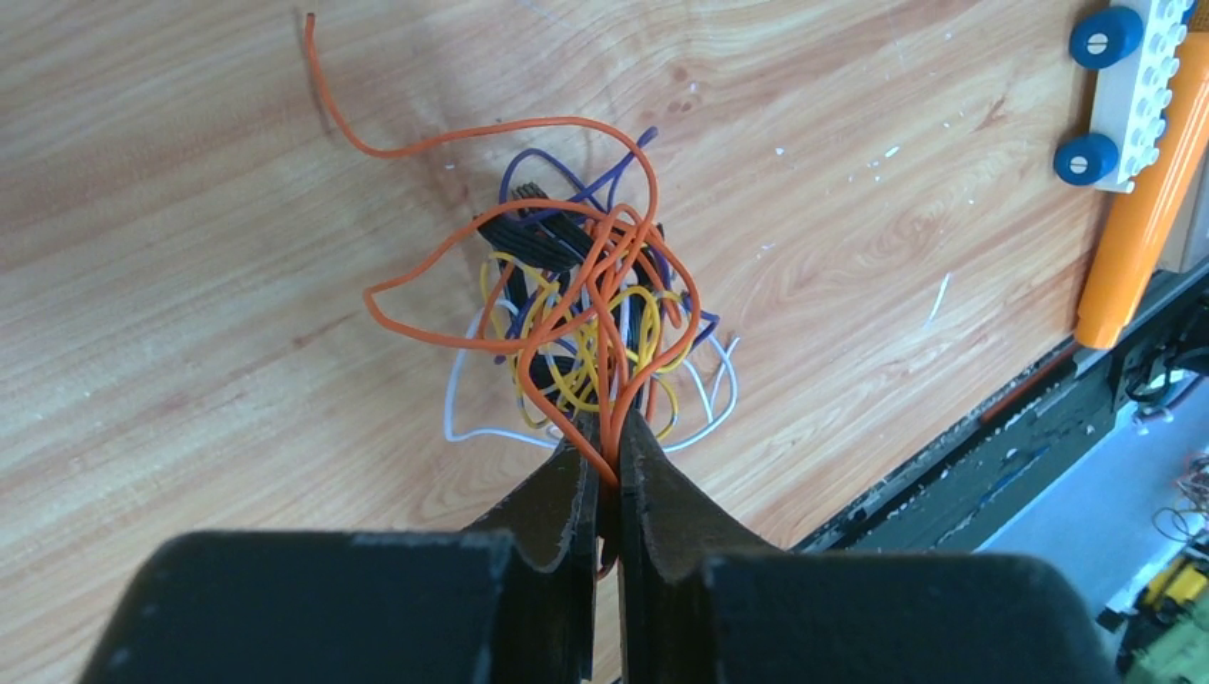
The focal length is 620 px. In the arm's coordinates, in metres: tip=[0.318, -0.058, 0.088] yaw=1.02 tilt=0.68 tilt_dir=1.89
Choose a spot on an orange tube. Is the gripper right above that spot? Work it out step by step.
Orange tube: at (1144, 213)
Going straight down, the gripper lands at: (505, 322)
Offset right in the picture ≈ 0.409 m
Offset up in the picture ≈ 0.015 m
Picture right, in the arm's axes = (cos(yaw), sin(yaw)) = (cos(1.02), sin(1.02)) = (0.523, 0.852)
Picture up, in the arm's axes = (-sin(yaw), cos(yaw)) = (-0.852, 0.523)
Move = offset right * picture right + offset up * picture up = 0.409 * (0.523, 0.852) + 0.015 * (-0.852, 0.523) = (0.201, 0.356) m
Target = tip + move = (0.318, -0.058) + (0.201, 0.356) = (0.519, 0.298) m
Distance to move = sqrt(0.201^2 + 0.356^2) = 0.409 m
Lined up (within 0.02 m)? 0.409 >= 0.02, so no
